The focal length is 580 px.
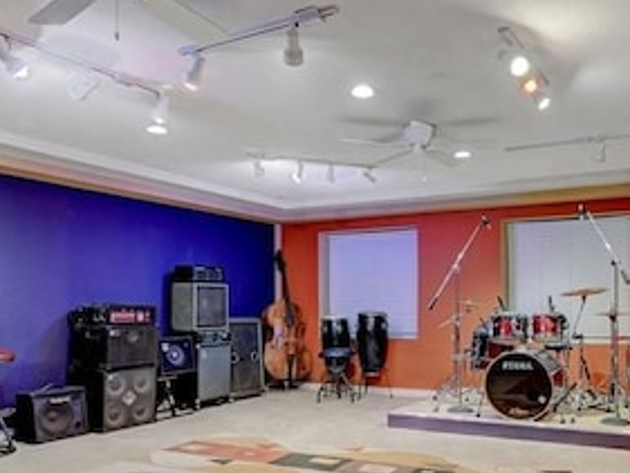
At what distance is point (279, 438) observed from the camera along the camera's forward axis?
5057 millimetres

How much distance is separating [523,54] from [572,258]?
4.08m

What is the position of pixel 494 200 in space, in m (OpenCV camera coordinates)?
(2.13, -0.40, 6.66)

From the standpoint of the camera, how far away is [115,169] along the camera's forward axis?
19.4ft

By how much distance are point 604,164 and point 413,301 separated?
298 centimetres

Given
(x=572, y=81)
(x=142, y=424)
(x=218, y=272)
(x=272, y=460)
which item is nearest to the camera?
(x=572, y=81)

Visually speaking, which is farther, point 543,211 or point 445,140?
point 543,211

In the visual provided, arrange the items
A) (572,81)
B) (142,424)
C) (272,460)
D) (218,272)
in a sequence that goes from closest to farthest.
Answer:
(572,81) < (272,460) < (142,424) < (218,272)

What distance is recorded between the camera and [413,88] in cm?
375

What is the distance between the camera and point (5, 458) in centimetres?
483

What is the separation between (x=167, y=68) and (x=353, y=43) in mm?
1155

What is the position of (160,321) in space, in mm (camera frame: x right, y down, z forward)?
(-1741, 1042, 7123)

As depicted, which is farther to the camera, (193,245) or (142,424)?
(193,245)

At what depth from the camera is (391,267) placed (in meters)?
7.72

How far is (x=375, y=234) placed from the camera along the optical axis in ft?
26.0

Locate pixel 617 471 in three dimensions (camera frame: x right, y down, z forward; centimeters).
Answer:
(206, 160, 352)

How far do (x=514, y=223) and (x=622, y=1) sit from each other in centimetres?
442

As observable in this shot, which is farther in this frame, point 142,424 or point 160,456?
point 142,424

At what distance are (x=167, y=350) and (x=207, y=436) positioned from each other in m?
1.70

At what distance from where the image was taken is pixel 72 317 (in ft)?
20.2

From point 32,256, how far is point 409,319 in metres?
4.19

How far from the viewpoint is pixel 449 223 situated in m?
7.18

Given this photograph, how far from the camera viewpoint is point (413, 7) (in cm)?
277
